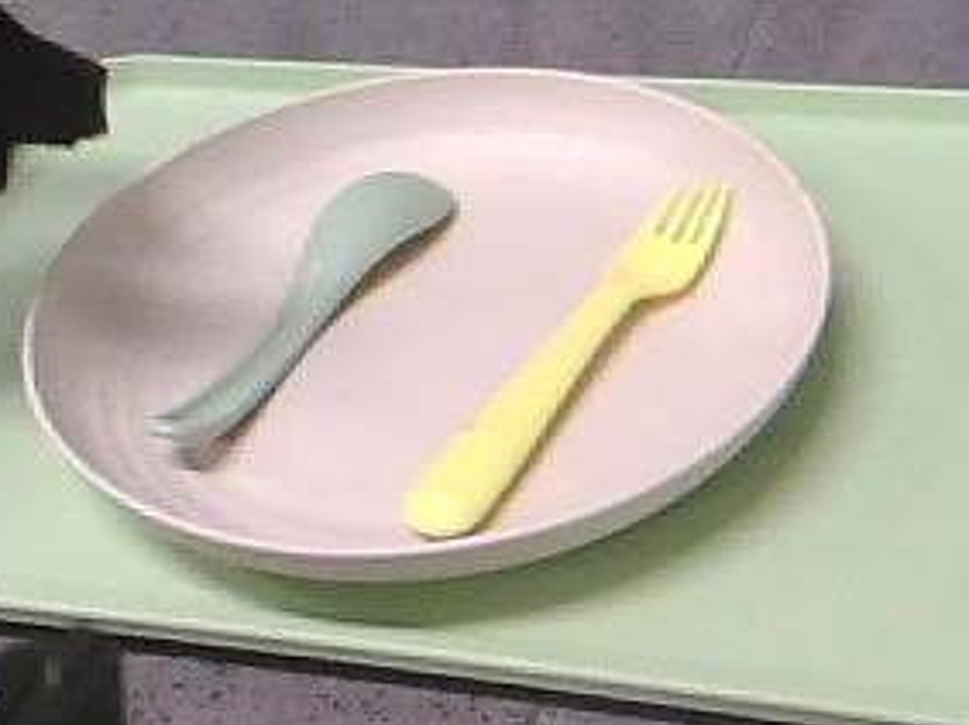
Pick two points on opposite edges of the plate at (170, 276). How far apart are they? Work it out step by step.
Real size ≈ 21.8 cm
Opposite edges: (27, 348), (826, 301)
Size in the image = √((826 − 27)² + (348 − 301)²) = 800 px
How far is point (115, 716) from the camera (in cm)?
11.4
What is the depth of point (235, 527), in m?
0.43
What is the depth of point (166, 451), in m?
0.46
